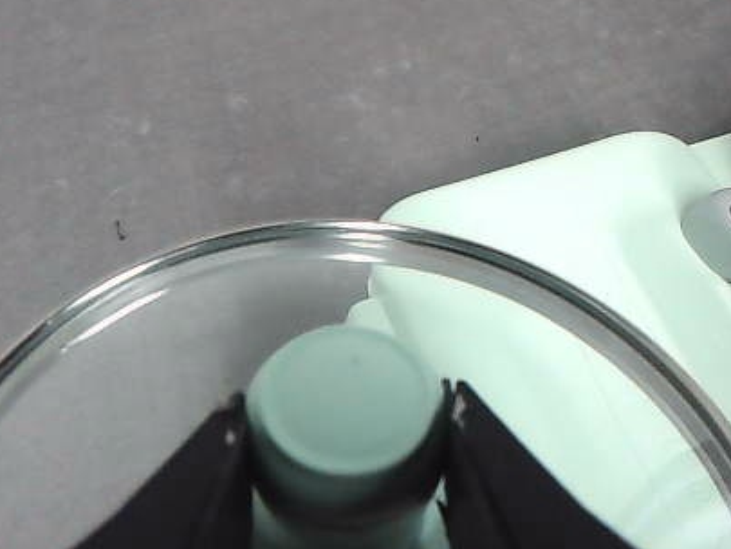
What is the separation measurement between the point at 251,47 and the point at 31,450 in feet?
1.511

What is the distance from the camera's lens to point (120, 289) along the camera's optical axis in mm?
183

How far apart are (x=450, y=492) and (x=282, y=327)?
9.7 centimetres

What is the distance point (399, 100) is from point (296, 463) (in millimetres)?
460

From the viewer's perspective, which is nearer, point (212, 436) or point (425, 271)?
point (212, 436)

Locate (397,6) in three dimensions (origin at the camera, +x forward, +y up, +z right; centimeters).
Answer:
(59.4, 19.8, 2.4)

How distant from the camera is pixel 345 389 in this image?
11.9 centimetres

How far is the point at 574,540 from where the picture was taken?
82 mm

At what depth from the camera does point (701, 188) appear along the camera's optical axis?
0.386 meters

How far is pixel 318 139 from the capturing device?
1.750 ft

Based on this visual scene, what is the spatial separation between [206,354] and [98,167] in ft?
1.268

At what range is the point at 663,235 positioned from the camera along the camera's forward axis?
37.4cm

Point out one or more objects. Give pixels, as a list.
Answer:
- glass lid (120, 383)

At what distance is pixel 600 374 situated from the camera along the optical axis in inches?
7.36

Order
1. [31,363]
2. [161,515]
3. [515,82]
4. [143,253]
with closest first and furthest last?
[161,515], [31,363], [143,253], [515,82]

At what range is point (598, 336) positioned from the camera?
7.16 inches

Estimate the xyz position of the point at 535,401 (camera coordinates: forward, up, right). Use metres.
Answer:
(0.183, -0.028, 0.037)

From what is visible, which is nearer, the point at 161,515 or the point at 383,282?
the point at 161,515
